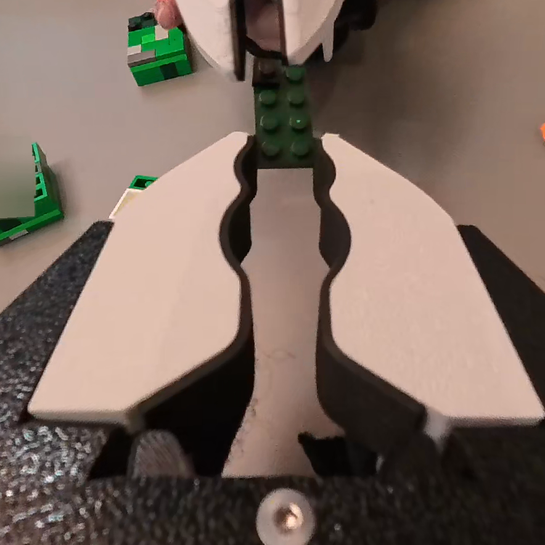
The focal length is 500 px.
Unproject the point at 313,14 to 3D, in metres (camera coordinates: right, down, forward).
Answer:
(0.013, -0.077, 0.135)

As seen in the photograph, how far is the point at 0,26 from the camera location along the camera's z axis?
0.333 m

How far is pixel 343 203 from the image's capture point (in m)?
0.099

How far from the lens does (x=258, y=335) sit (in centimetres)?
18.2

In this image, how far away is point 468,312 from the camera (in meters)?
0.079

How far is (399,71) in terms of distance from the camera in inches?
9.40

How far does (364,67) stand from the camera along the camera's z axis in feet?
0.804

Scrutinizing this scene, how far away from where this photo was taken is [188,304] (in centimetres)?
8.1

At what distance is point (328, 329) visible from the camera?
77mm

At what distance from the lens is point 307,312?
184 mm
